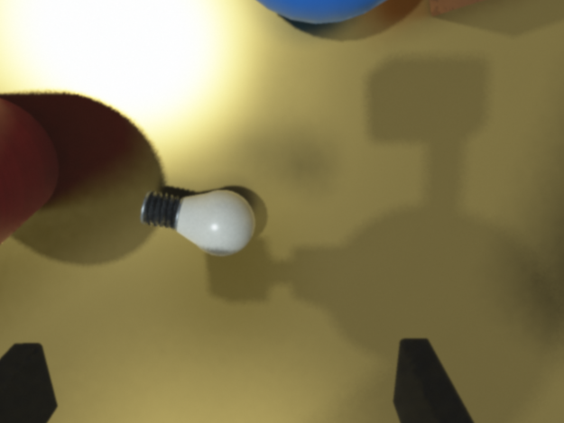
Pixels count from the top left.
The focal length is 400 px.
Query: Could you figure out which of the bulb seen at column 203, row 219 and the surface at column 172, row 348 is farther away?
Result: surface at column 172, row 348
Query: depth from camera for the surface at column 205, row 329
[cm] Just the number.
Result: 19.1
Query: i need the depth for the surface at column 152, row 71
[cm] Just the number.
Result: 15.1
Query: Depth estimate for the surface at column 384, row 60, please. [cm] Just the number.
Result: 15.4
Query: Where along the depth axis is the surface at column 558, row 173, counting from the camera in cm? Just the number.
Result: 17.2
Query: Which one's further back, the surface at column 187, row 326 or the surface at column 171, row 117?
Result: surface at column 187, row 326
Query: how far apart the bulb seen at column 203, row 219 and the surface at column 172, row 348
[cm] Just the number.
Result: 8.2
